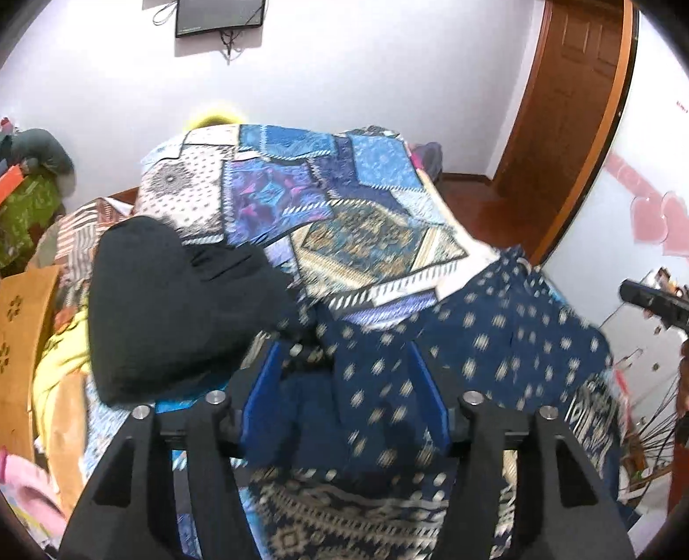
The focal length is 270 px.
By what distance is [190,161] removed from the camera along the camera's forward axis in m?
0.455

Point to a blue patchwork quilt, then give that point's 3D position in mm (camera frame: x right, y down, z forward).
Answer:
(301, 187), at (-75, -158, 440)

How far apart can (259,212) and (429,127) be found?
5.179ft

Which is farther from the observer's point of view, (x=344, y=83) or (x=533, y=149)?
(x=533, y=149)

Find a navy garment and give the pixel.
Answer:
(498, 328)

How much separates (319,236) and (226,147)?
361 millimetres

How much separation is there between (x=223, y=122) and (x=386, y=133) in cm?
84.9

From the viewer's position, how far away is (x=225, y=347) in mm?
236

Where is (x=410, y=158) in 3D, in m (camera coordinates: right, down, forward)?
(0.197, -0.362, 0.734)

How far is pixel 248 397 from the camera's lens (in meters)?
0.077

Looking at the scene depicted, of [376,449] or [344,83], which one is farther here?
[344,83]

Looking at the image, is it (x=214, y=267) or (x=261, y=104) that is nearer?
(x=214, y=267)

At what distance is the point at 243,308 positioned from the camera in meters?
0.268

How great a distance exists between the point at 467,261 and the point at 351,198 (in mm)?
213

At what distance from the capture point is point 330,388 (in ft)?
0.782

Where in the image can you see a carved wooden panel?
(19,345)

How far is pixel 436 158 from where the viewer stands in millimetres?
1357

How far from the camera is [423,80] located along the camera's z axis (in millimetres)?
1237

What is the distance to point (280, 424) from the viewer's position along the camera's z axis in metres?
0.221

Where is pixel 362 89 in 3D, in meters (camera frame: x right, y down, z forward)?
(0.097, -1.033, 1.198)

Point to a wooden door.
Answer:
[564,103]
